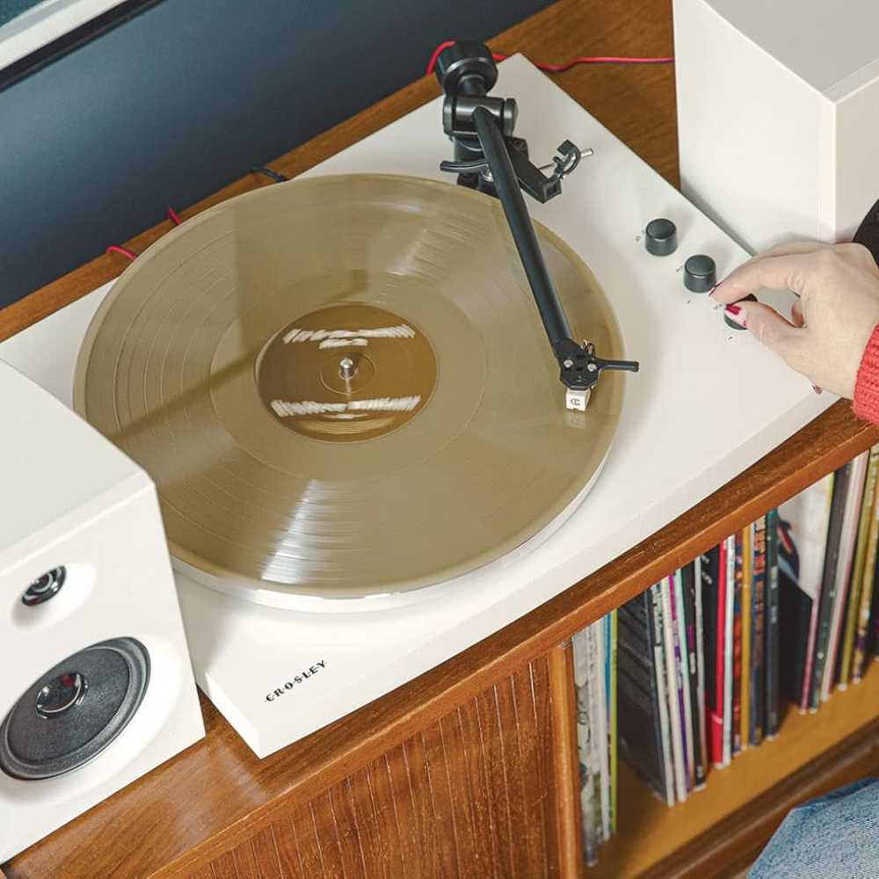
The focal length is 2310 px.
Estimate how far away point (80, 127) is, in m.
1.528
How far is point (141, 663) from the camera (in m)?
1.188
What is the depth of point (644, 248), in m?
1.357
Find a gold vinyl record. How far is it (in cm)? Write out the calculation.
Location: (347, 386)
Edge pixels: (79, 373), (620, 399)
Span in pixels = sqrt((620 - 79)^2 + (399 - 373)^2) = 542 px
True span ≈ 30.0 cm
Depth = focal length * true span / span in pixels = 2310 * 30.0 / 542 = 127.9 cm
